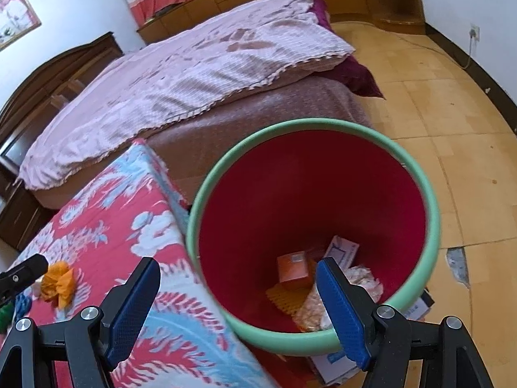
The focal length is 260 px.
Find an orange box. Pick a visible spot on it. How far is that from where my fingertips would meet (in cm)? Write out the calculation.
Where the fingertips would meet: at (242, 264), depth ≈ 12.9 cm
Orange box: at (295, 275), depth ≈ 34.9 cm
Ahead = object depth - fingertip depth = 34.9 - 12.9 = 22.0 cm
Right of the fingertips ≈ 7.8 cm
Down from the fingertips ≈ 8.1 cm
Total distance = sqrt(ahead^2 + right^2 + down^2) = sqrt(22.0^2 + 7.8^2 + 8.1^2) = 24.7 cm
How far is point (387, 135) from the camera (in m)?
0.904
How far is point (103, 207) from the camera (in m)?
0.336
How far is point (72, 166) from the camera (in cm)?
93.4
